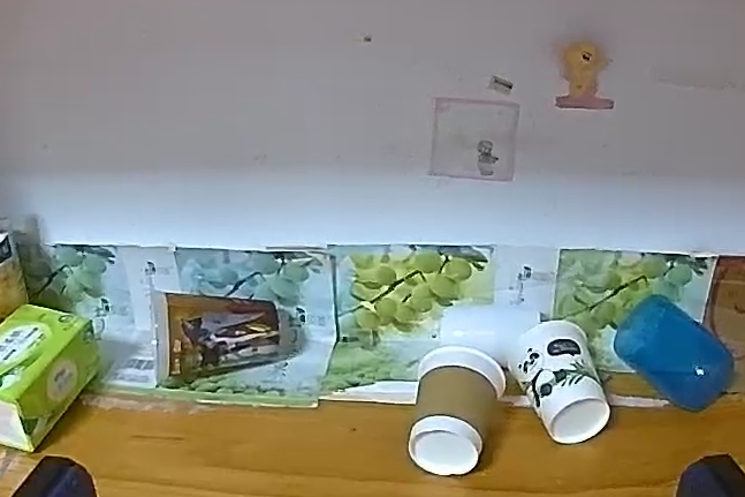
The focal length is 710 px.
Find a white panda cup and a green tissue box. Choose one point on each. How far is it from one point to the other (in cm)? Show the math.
White panda cup: at (563, 378), depth ≈ 53.4 cm
Green tissue box: at (22, 374), depth ≈ 52.7 cm
Gap in the image plane ≈ 43.7 cm
Depth gap = 53.4 - 52.7 = 0.7 cm
Straight-line distance = sqrt(gap in the image plane^2 + depth gap^2) = sqrt(43.7^2 + 0.7^2) = 43.7 cm
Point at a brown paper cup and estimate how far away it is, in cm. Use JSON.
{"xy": [453, 412], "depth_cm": 50.4}
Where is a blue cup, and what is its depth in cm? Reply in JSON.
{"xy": [673, 349], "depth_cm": 57.9}
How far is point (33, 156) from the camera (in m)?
0.634
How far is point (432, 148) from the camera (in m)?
0.601
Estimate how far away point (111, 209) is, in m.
0.652
